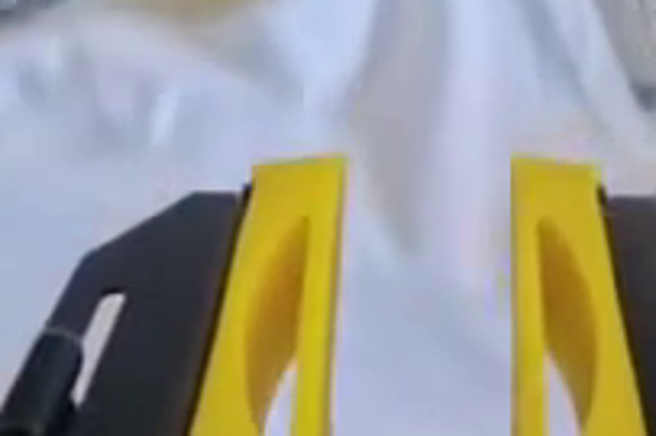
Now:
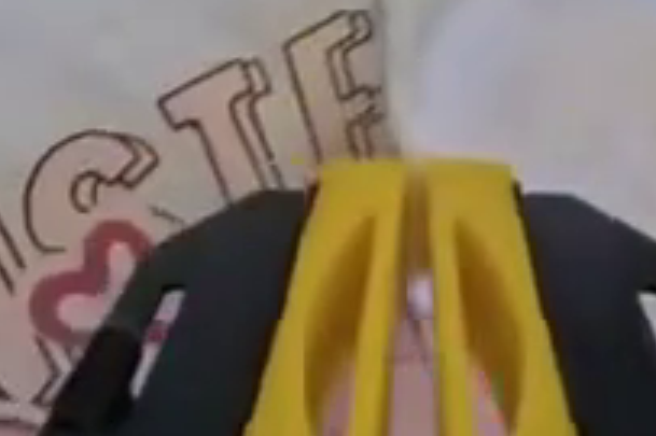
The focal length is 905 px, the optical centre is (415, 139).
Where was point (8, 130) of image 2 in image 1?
out of view
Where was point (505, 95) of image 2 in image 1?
out of view
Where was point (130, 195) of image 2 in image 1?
out of view
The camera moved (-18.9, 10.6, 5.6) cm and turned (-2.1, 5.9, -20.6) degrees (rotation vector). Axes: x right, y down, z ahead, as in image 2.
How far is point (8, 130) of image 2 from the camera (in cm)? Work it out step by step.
In image 1: out of view, so can't triangulate
Depth ≈ 17.8 cm
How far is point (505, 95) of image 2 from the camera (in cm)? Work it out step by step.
In image 1: out of view, so can't triangulate
Depth ≈ 23.5 cm
